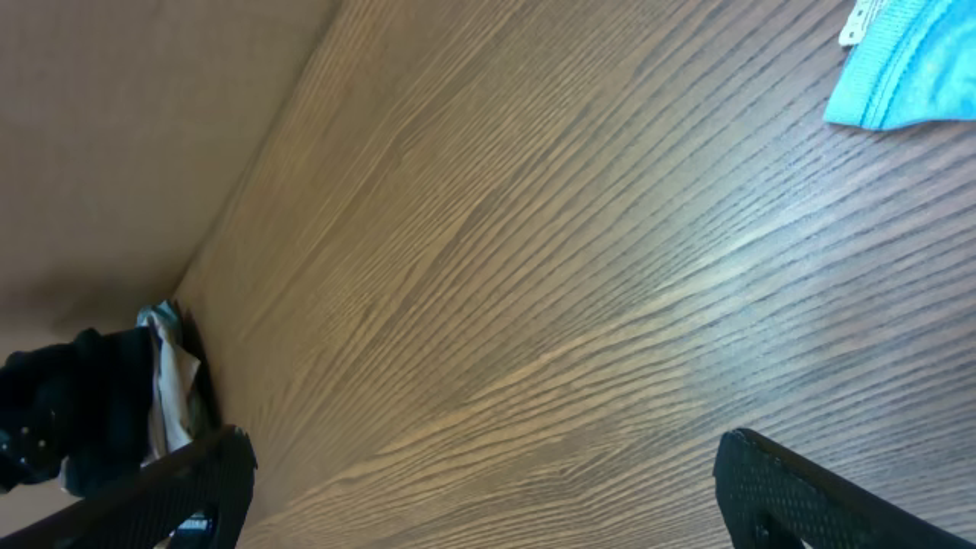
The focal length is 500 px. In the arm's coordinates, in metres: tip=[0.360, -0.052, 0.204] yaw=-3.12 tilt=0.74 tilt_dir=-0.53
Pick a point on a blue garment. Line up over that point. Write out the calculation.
Blue garment: at (906, 84)
Where the gripper would land: (734, 317)
Error right in the image ~ 0.064 m
Error up in the image ~ 0.101 m
Image right, in the arm's axes = (cos(yaw), sin(yaw)) = (cos(-3.12), sin(-3.12)) = (-1.000, -0.022)
Image up, in the arm's axes = (-sin(yaw), cos(yaw)) = (0.022, -1.000)
Move = error right * image right + error up * image up = 0.064 * (-1.000, -0.022) + 0.101 * (0.022, -1.000) = (-0.062, -0.102) m
Goal = tip + move = (0.360, -0.052) + (-0.062, -0.102) = (0.298, -0.154) m
Distance to move = sqrt((-0.062)**2 + (-0.102)**2) = 0.119 m
Lined up already (within 0.02 m)? 0.119 >= 0.02, so no
